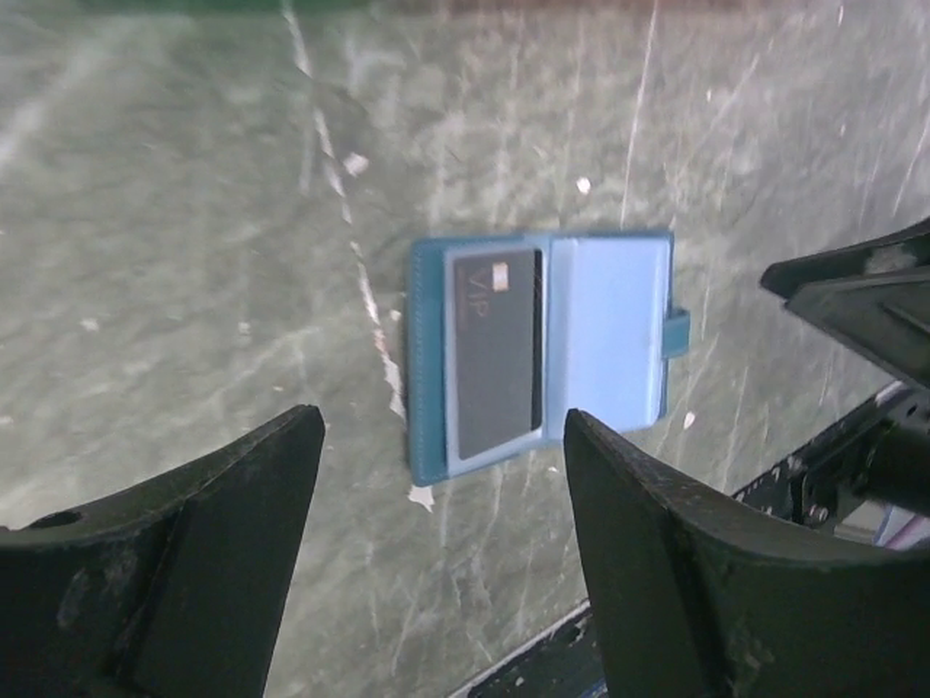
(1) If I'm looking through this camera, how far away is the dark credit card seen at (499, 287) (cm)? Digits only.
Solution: 24.1
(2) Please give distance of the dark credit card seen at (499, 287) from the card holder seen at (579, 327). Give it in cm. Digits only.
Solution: 5.2
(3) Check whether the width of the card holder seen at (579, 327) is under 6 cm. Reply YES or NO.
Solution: NO
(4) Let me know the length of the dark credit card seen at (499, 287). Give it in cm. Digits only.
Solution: 8.5
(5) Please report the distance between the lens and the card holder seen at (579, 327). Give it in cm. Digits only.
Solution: 27.0
